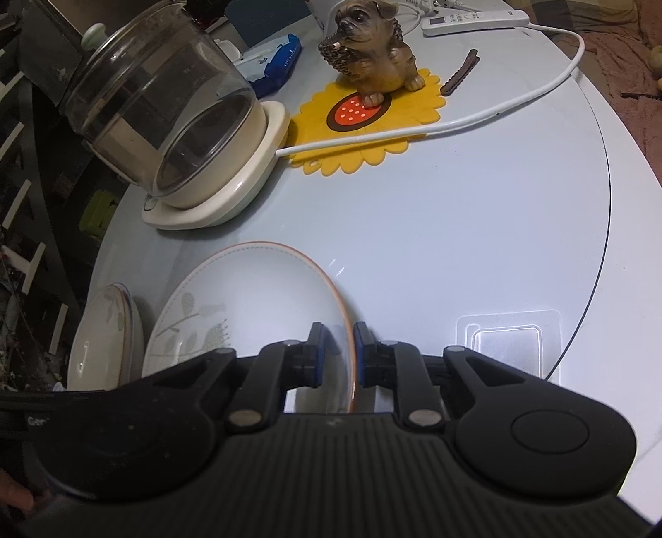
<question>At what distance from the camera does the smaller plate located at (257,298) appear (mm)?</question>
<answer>197</answer>
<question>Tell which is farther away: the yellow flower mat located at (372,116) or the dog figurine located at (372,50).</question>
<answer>yellow flower mat</answer>
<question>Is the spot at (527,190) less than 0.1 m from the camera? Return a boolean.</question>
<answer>False</answer>
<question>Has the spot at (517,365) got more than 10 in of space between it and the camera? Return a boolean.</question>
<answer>False</answer>
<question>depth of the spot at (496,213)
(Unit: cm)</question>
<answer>17.8</answer>
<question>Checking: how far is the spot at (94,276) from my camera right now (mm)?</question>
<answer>463</answer>
